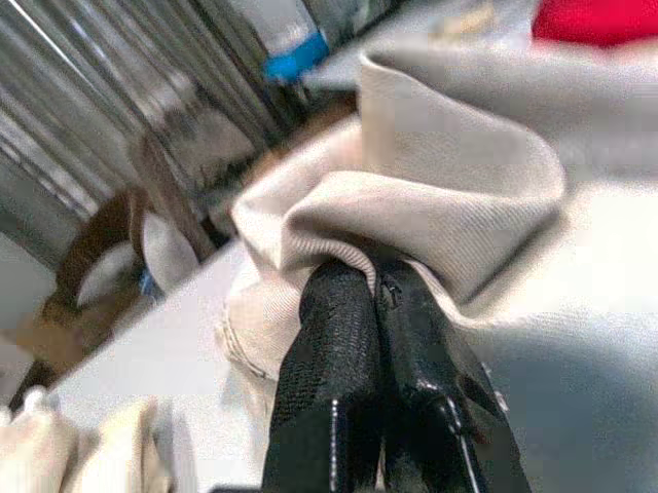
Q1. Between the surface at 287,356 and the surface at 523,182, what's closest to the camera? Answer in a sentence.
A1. That's the surface at 287,356.

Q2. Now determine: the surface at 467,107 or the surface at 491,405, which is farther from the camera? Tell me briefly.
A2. Looks like the surface at 467,107.

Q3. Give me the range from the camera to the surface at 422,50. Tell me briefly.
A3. Approximately 10.2 cm.

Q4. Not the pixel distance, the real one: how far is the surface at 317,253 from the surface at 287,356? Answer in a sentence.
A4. I get 2.6 cm.

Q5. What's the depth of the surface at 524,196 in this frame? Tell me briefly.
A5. Somewhere near 9.2 cm.

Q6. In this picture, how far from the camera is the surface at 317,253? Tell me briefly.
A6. Maybe 8.7 cm.

